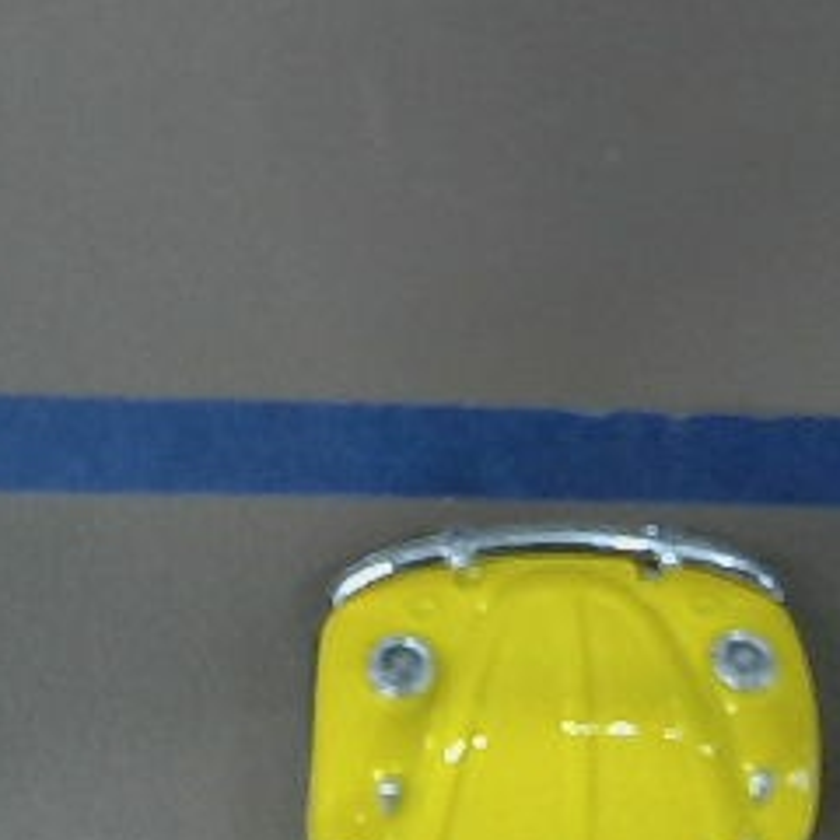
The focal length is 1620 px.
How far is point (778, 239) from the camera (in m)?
0.160
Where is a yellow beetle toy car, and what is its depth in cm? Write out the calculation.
Pixel: (565, 733)
Endpoints: (309, 791), (817, 791)
Size in pixels = 817 - 309 = 508 px
True size ≈ 4.7 cm
Distance from the camera = focal length * true size / size in pixels = 1620 * 4.7 / 508 = 15.0 cm
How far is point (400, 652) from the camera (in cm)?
15.0
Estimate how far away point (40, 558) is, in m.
0.159
